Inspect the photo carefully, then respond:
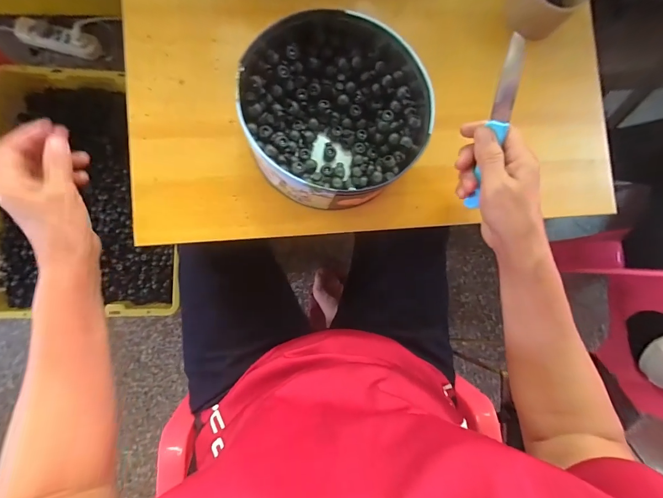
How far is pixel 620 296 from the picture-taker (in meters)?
0.66

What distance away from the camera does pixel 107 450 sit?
31.8 centimetres

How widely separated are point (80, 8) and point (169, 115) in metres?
0.76

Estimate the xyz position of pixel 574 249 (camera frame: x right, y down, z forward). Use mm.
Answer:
(601, 2, 815)

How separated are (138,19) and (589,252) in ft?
3.11

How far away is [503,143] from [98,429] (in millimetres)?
484

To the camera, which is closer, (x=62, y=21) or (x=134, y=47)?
(x=134, y=47)

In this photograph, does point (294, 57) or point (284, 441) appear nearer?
point (284, 441)

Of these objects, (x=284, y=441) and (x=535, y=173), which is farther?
(x=535, y=173)

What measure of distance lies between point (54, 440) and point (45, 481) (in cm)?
3.0

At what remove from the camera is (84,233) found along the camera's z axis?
31.9cm

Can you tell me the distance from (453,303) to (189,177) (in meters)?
0.82

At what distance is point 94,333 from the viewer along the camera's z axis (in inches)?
13.00

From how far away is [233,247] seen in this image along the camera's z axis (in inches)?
19.40

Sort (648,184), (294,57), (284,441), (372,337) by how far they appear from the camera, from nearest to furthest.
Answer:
(284,441)
(294,57)
(372,337)
(648,184)

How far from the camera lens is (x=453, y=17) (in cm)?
43.2

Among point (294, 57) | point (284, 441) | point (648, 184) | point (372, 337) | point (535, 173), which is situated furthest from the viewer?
point (648, 184)

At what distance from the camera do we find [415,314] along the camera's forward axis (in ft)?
1.69

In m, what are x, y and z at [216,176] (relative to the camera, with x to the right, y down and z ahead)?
(-0.133, -0.083, 0.381)

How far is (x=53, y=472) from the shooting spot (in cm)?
28.5

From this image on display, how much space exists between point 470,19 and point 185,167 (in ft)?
1.35

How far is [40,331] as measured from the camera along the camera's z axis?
0.30 m

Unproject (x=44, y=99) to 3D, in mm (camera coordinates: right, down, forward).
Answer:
(-597, -311, 686)
